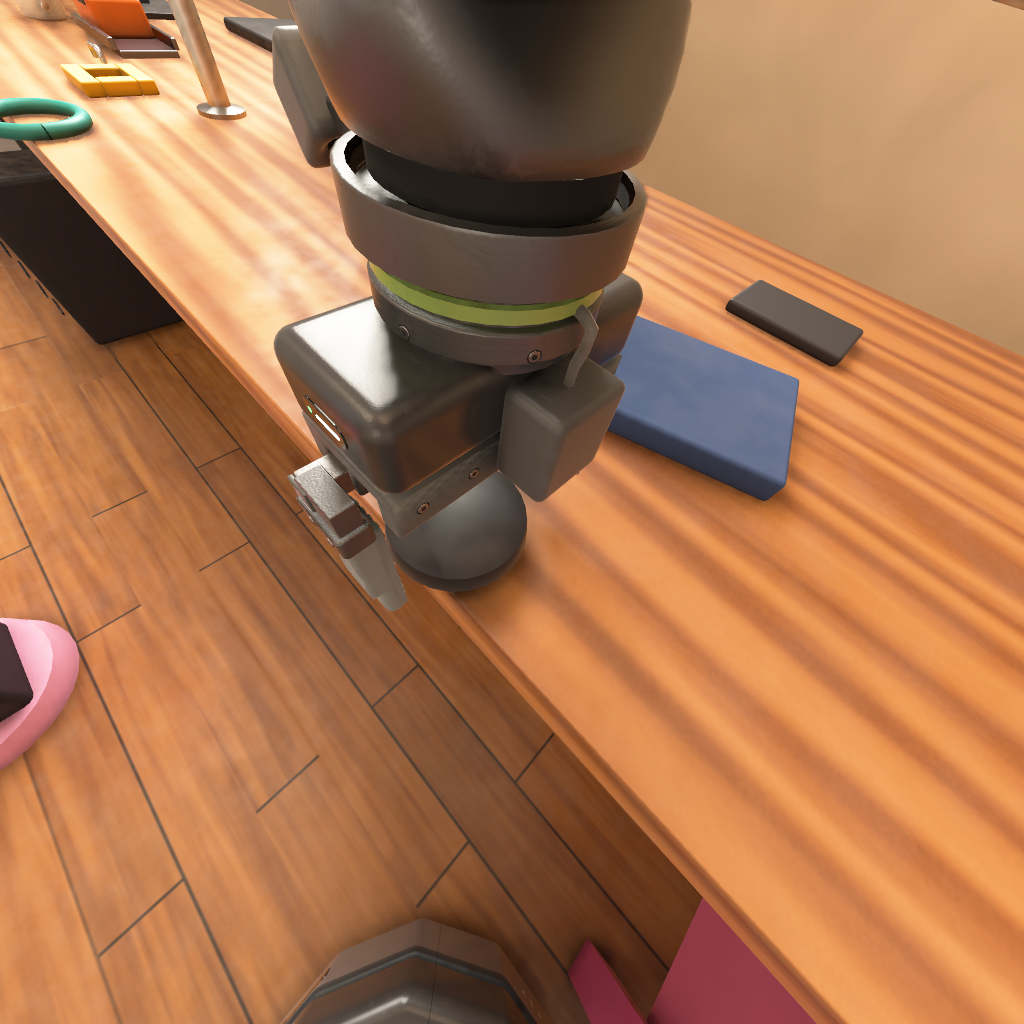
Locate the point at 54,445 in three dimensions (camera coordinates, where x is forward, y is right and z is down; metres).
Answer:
(1.105, -1.364, -0.198)

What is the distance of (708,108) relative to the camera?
3.906 feet

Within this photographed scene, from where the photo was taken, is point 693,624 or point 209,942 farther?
point 209,942

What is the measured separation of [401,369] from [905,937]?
314 millimetres

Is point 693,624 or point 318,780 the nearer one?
point 693,624

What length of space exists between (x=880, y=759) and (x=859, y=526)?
170mm

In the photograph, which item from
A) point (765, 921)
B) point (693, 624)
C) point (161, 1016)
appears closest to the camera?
point (765, 921)

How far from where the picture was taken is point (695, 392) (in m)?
0.320

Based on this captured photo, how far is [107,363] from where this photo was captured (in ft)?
4.267

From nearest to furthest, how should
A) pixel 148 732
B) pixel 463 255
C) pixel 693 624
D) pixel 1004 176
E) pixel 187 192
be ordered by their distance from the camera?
pixel 463 255 → pixel 693 624 → pixel 187 192 → pixel 148 732 → pixel 1004 176

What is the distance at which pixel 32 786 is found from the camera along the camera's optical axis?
2.329 feet

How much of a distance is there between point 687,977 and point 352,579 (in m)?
0.951

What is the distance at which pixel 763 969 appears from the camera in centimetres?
45.1

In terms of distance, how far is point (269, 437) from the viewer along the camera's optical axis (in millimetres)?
1212

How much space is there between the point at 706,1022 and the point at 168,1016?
2.671 feet

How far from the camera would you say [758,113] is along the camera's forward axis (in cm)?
112.2

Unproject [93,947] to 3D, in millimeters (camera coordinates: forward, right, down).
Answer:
(616, -696, 724)

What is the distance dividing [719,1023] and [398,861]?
54.2 cm

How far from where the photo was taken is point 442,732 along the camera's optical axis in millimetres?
833

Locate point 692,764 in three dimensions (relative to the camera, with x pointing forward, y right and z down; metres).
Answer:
(0.193, 0.094, 0.132)

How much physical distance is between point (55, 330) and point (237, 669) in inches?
60.85

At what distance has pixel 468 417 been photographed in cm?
9.7

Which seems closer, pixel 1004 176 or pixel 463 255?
pixel 463 255
